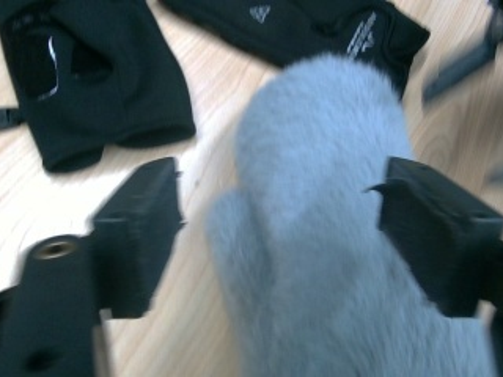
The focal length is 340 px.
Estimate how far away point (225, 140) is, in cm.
21.0
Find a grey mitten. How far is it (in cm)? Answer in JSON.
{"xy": [310, 247], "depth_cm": 13.1}
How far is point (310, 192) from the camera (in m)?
0.135
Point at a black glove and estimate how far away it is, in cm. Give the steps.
Location: (99, 82)
Endpoints: (15, 90), (168, 48)
Apparent span = sqrt((168 - 15)^2 + (90 - 48)^2) = 159 px
Actual span: about 9.2 cm
Depth = focal length * actual span / apparent span = 340 * 9.2 / 159 = 19.7 cm
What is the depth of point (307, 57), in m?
0.235
